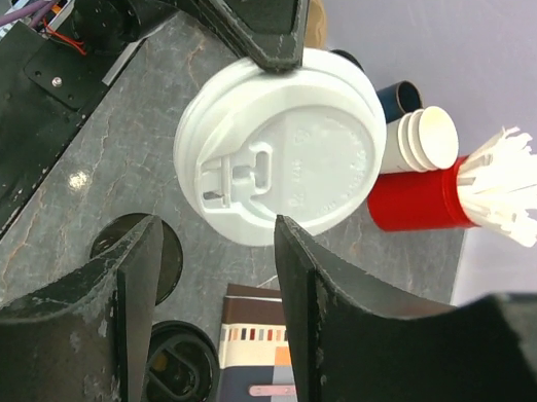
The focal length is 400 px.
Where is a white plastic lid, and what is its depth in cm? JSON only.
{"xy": [290, 143], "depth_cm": 16.2}
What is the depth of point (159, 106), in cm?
50.8
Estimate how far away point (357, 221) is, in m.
0.653
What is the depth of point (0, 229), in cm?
39.7
